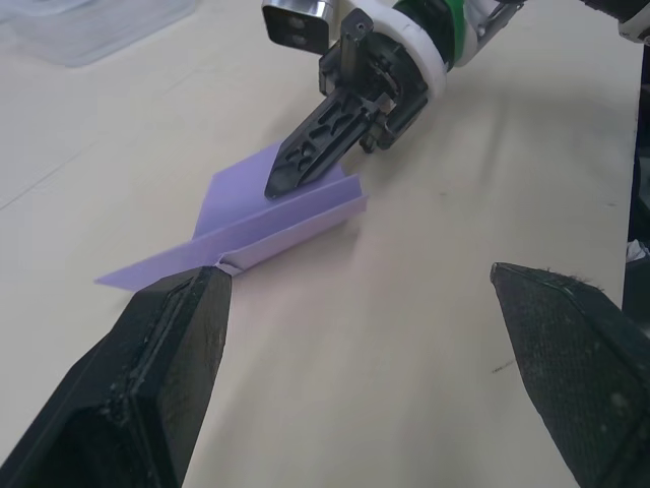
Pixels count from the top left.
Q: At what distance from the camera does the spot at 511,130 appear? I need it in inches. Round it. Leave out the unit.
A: 12
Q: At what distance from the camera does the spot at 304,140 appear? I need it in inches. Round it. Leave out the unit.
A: 9
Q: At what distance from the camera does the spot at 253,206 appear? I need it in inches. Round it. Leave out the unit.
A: 9
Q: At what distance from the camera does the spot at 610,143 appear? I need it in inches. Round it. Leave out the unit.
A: 12
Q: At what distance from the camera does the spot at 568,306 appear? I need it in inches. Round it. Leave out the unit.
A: 3
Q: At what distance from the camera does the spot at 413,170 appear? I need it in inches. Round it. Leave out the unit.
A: 11
